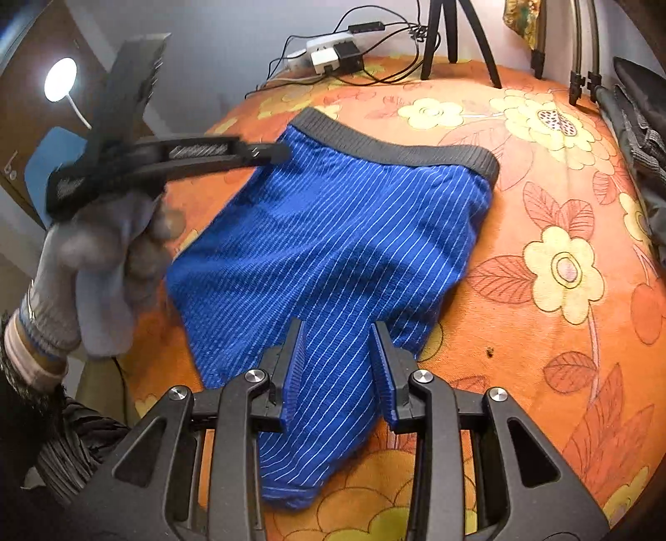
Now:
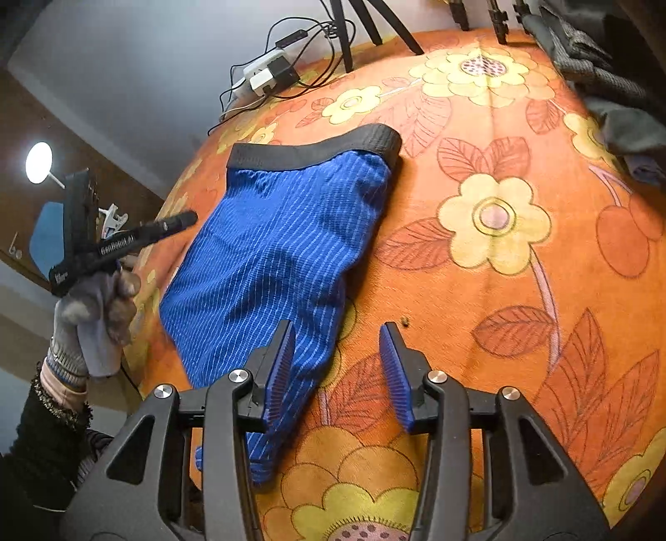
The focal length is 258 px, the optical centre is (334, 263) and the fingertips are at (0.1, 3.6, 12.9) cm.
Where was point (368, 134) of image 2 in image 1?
[477, 157]
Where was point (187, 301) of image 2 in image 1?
[211, 275]
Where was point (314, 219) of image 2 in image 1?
[411, 224]
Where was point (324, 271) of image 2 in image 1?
[427, 285]
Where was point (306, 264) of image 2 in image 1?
[408, 272]
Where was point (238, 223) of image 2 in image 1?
[293, 200]
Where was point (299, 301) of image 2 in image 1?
[387, 310]
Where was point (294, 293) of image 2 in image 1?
[380, 300]
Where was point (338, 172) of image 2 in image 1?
[446, 183]
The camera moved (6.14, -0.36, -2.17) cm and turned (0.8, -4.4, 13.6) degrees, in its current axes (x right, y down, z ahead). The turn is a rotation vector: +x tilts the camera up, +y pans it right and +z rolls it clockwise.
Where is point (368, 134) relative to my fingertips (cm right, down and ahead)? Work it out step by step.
Same point in image 1: (477, 157)
Lens distortion: too large to triangulate
Depth by eye ≈ 15.4 cm
Right of the camera ≈ 2.2 cm
Down from the camera ≈ -8.5 cm
From the fingertips = (right, down, depth) − fingertips = (2.2, -8.5, 15.4) − (0.1, 3.6, 12.9) = (2.1, -12.1, 2.5) cm
Between the fingers? no
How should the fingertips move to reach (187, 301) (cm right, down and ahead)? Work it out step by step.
Same point in image 1: (211, 275)
Lens distortion: too large to triangulate
Depth by eye ≈ 20.7 cm
Right of the camera ≈ -13.6 cm
Down from the camera ≈ 3.5 cm
From the fingertips = (right, down, depth) − fingertips = (-13.6, 3.5, 20.7) − (0.1, 3.6, 12.9) = (-13.7, -0.1, 7.8) cm
Between the fingers? no
